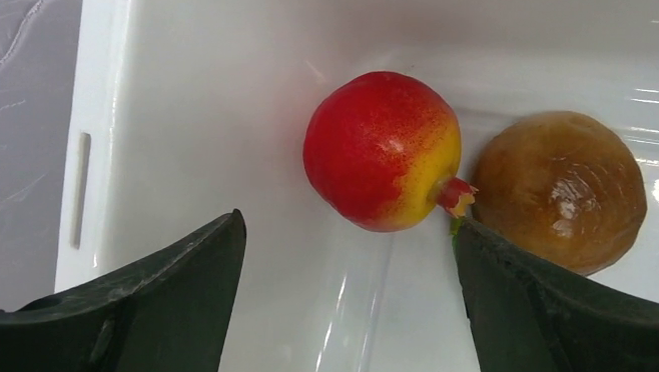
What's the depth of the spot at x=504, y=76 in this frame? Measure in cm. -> It's about 21.0 centimeters away.
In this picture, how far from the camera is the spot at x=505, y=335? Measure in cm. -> The camera is 9.9 centimeters from the spot at x=505, y=335.
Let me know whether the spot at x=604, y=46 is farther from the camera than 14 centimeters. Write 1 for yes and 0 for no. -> 1
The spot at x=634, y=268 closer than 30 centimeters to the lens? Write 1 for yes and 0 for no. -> 1
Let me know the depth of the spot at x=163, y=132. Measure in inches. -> That's 5.8 inches.
